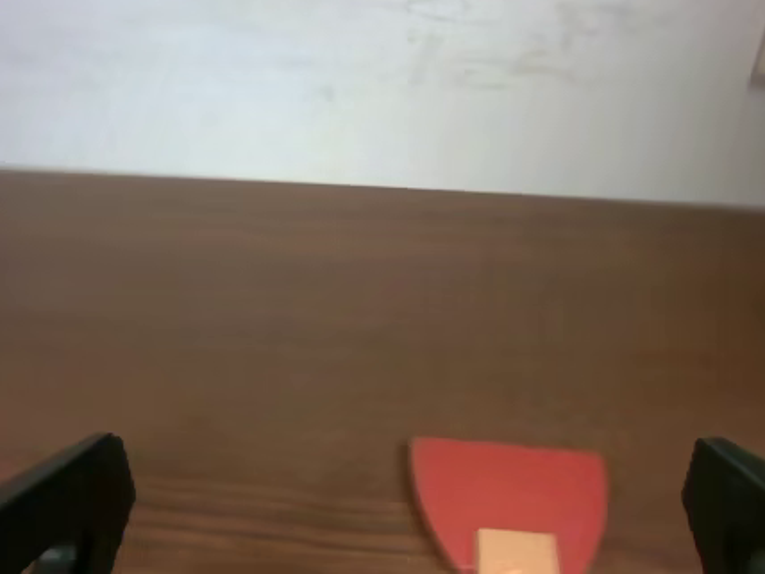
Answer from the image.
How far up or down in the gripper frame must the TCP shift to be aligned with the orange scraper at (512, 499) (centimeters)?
15.1 down
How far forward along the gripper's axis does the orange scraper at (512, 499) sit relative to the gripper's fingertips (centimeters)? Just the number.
13.0
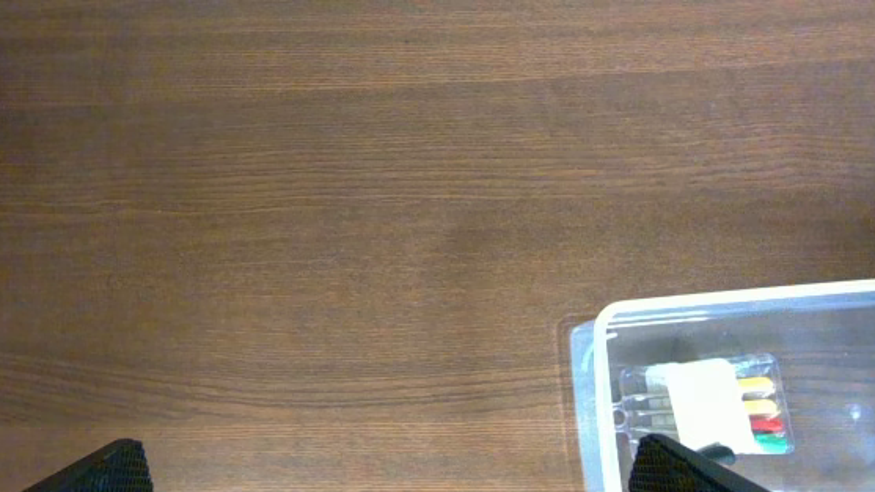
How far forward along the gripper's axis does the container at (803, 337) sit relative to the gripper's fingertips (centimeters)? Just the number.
26.2
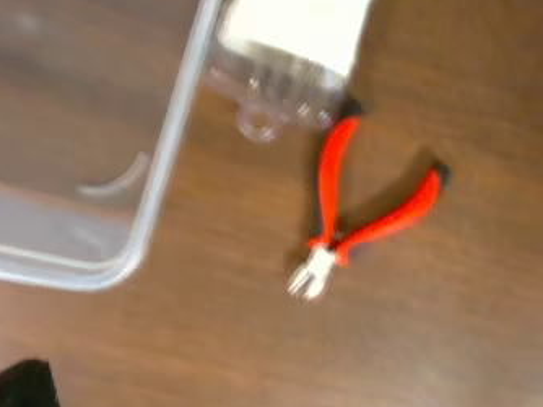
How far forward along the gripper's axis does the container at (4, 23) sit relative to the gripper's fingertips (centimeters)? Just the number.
20.3
